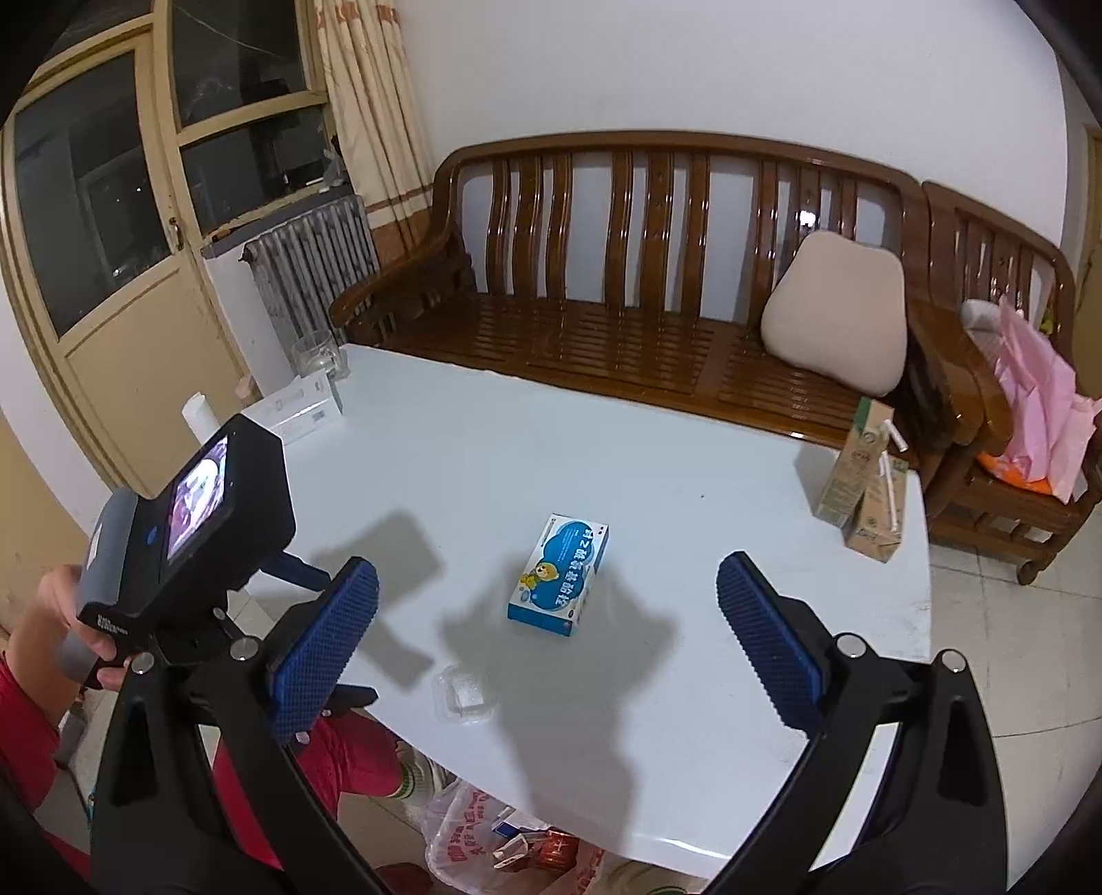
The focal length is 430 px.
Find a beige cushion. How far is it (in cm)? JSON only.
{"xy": [835, 315], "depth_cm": 82.8}
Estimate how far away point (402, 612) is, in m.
0.363
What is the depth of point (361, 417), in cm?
60.4
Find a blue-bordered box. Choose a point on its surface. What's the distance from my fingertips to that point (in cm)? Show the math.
Where the fingertips would meet: pixel (555, 559), depth: about 12.9 cm
Blue-bordered box: pixel (560, 570), depth: about 35.9 cm
Forward = object depth - fingertip depth = 35.9 - 12.9 = 23.0 cm
Right of the fingertips: about 0.6 cm
Down from the fingertips: about 7.5 cm
Distance = sqrt(forward^2 + right^2 + down^2) = sqrt(23.0^2 + 0.6^2 + 7.5^2) = 24.2 cm
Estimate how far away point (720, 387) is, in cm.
94.0
